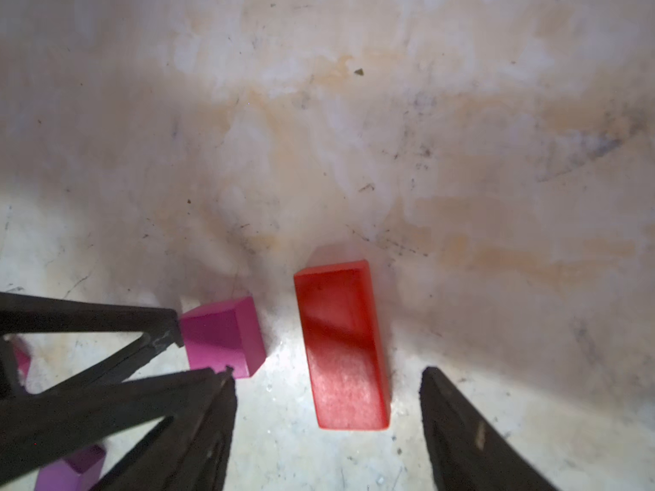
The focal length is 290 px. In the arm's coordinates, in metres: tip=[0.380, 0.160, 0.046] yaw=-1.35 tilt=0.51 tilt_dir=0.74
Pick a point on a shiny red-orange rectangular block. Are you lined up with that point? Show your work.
Shiny red-orange rectangular block: pixel (341, 346)
Spot straight below the gripper: (337, 367)
Error right in the picture ≈ 0.002 m
Error up in the picture ≈ 0.008 m
Picture right, in the arm's axes = (cos(yaw), sin(yaw)) = (cos(-1.35), sin(-1.35)) = (0.219, -0.976)
Picture up, in the arm's axes = (-sin(yaw), cos(yaw)) = (0.976, 0.219)
Move = error right · picture right + error up · picture up = 0.002 · (0.219, -0.976) + 0.008 · (0.976, 0.219) = (0.008, 0.000) m
Target = tip + move = (0.380, 0.160) + (0.008, 0.000) = (0.388, 0.160) m
Distance to move = √(0.008² + 0.000²) = 0.008 m
Lined up (within 0.02 m)? 0.008 < 0.02, so yes
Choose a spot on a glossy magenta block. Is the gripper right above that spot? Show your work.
Glossy magenta block: pixel (222, 337)
Spot straight below the gripper: (337, 367)
Error right in the picture ≈ -0.053 m
Error up in the picture ≈ 0.006 m
Picture right, in the arm's axes = (cos(yaw), sin(yaw)) = (cos(-1.35), sin(-1.35)) = (0.219, -0.976)
Picture up, in the arm's axes = (-sin(yaw), cos(yaw)) = (0.976, 0.219)
Move = error right · picture right + error up · picture up = -0.053 · (0.219, -0.976) + 0.006 · (0.976, 0.219) = (-0.006, 0.053) m
Target = tip + move = (0.380, 0.160) + (-0.006, 0.053) = (0.374, 0.213) m
Distance to move = √((-0.006)² + 0.053²) = 0.053 m
Lined up (within 0.02 m)? 0.053 ≥ 0.02, so no
